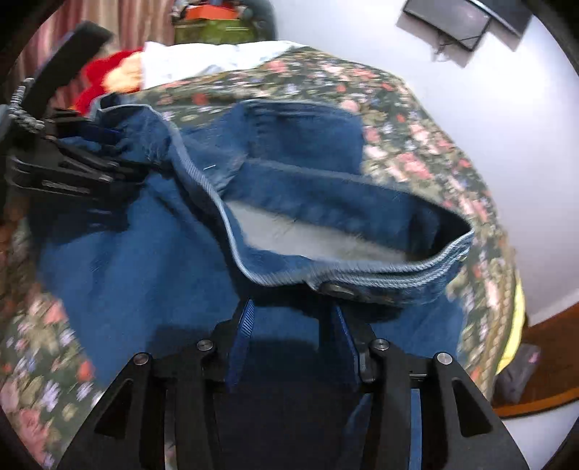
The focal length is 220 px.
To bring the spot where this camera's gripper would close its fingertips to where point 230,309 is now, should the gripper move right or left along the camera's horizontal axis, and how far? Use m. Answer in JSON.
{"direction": "left", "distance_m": 0.036}

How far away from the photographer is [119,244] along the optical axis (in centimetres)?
12.0

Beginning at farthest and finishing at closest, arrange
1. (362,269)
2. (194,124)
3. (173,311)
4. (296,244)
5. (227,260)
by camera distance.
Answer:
(194,124) > (296,244) > (227,260) > (173,311) > (362,269)

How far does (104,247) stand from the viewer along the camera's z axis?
114 mm

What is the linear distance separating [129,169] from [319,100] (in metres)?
0.35

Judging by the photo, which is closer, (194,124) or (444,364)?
(444,364)

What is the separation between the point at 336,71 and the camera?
383 mm

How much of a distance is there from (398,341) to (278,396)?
76 mm

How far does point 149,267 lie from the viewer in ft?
0.39

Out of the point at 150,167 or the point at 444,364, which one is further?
the point at 150,167

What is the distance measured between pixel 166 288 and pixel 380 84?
21.48 inches

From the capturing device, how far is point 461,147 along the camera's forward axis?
0.40 meters

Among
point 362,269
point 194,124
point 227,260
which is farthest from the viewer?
point 194,124

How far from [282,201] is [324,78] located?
1.202ft

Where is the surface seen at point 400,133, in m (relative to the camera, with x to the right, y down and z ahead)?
(0.225, -0.228, 0.382)

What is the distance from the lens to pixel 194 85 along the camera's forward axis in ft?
0.85

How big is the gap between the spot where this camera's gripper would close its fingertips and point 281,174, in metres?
0.10

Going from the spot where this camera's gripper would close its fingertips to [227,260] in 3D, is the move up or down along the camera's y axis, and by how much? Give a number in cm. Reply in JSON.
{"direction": "up", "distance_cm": 2.6}

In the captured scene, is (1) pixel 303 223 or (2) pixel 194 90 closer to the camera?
(1) pixel 303 223

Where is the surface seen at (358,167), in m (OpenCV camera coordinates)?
(0.057, -0.064, 0.176)

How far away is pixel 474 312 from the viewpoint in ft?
0.57

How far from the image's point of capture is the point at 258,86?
31.2 centimetres

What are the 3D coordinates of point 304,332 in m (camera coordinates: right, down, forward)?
(0.007, 0.049, 0.116)

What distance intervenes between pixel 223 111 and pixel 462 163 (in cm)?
48.1

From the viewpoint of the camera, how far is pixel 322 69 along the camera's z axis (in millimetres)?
380

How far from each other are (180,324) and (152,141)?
0.14 m

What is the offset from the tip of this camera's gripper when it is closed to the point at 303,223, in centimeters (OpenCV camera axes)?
(0.7, -5.1, 3.4)
